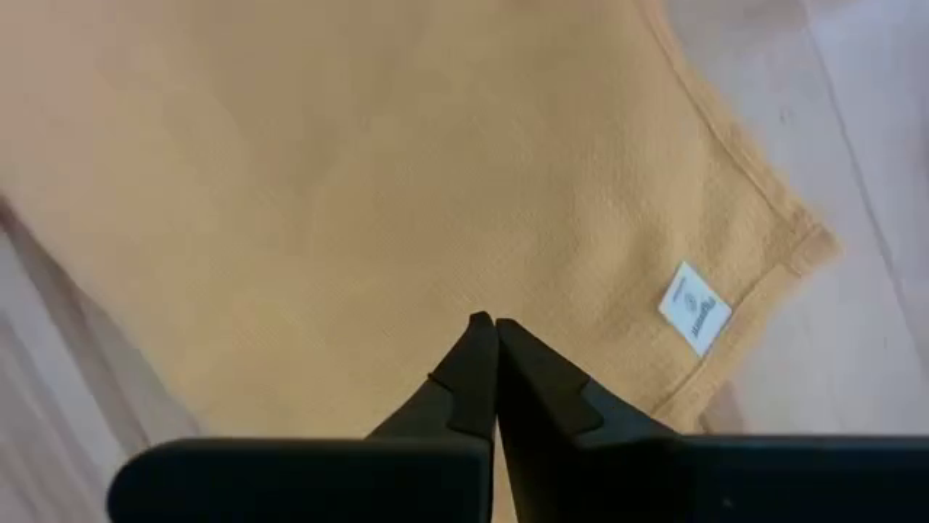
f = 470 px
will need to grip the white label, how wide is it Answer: Approximately 30 mm.
